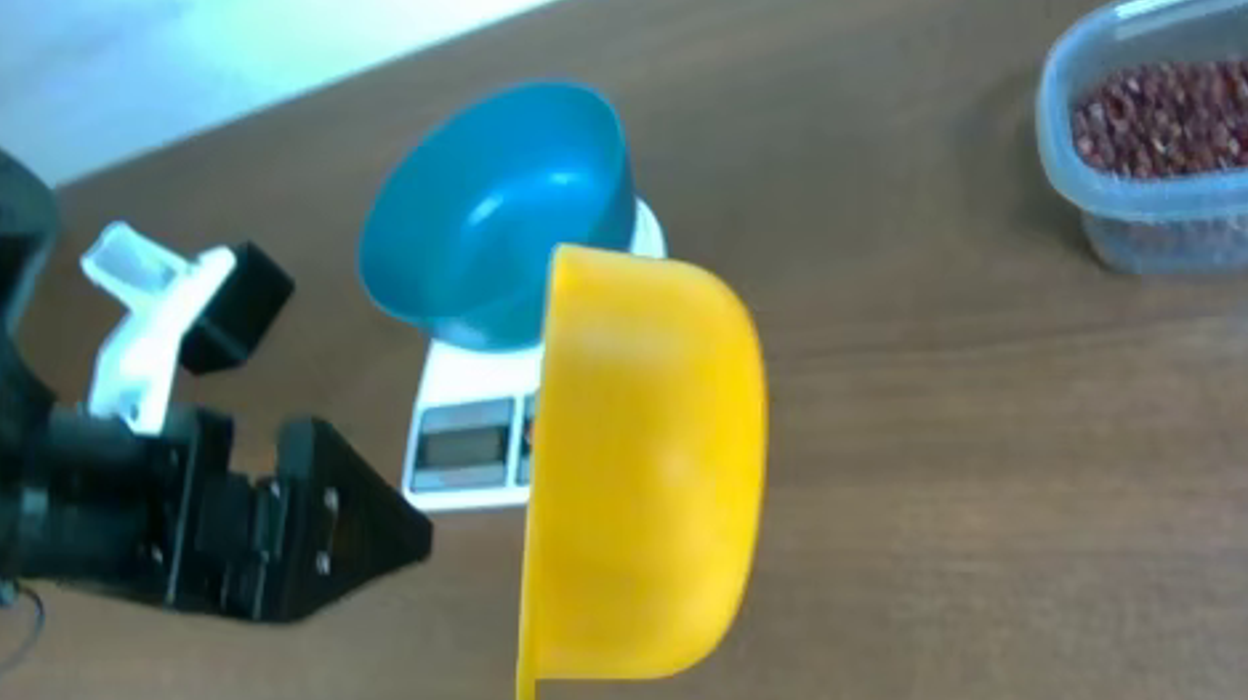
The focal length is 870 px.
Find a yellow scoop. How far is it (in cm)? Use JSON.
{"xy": [647, 419], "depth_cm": 9.9}
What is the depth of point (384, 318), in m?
0.637
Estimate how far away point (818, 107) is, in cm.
53.9
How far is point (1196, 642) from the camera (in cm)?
31.8
